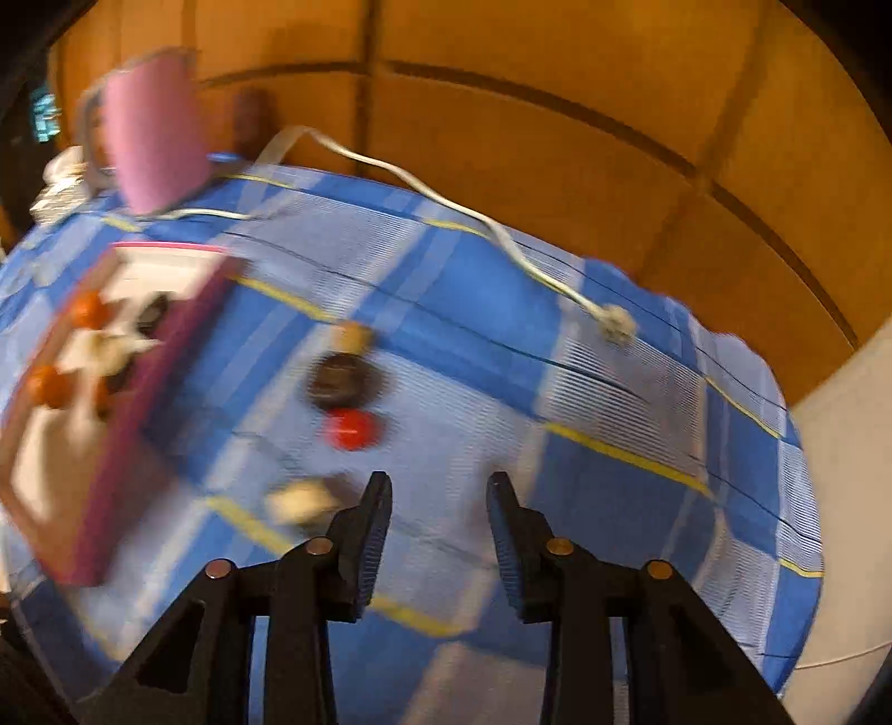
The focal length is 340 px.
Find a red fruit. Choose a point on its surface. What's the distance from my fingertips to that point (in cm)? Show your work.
Where the fingertips would meet: pixel (441, 483), depth ≈ 12.9 cm
Red fruit: pixel (353, 430), depth ≈ 19.0 cm
Forward = object depth - fingertip depth = 19.0 - 12.9 = 6.1 cm
Right of the fingertips ≈ -5.0 cm
Down from the fingertips ≈ -1.3 cm
Straight-line distance = √(forward² + right² + down²) = √(6.1² + (-5.0)² + (-1.3)²) = 8.0 cm
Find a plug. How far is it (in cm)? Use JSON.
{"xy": [616, 324], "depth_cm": 27.0}
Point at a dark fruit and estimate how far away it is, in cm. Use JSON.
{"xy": [342, 382], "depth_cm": 20.2}
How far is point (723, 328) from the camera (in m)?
0.328
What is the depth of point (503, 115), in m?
0.267
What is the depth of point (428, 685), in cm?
13.5
